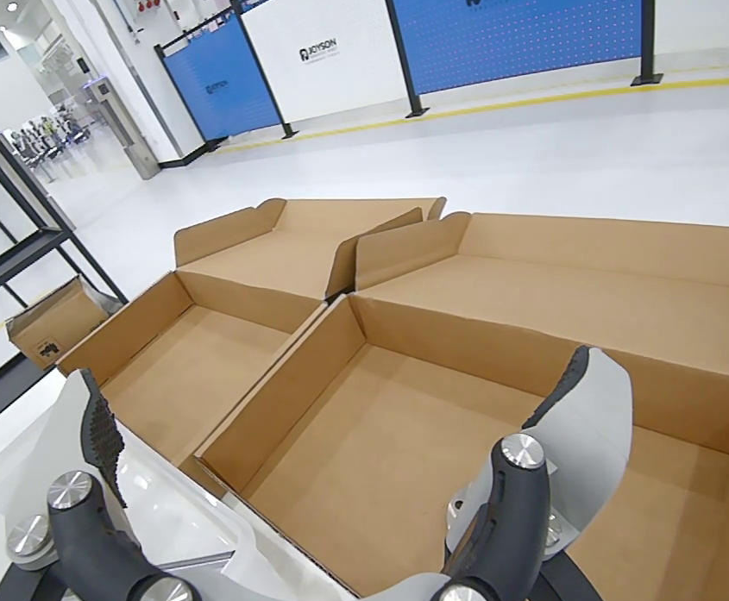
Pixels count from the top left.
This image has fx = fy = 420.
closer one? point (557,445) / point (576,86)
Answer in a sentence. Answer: It looks like point (557,445) is nearer.
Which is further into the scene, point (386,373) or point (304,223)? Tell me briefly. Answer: Looks like point (304,223).
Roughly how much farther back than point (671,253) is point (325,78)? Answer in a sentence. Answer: Point (325,78) sits 3014 mm further back.
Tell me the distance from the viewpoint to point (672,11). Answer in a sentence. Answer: It's roughly 2241 mm from the lens.
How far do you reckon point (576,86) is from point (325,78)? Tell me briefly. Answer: Best guess: 1864 mm.
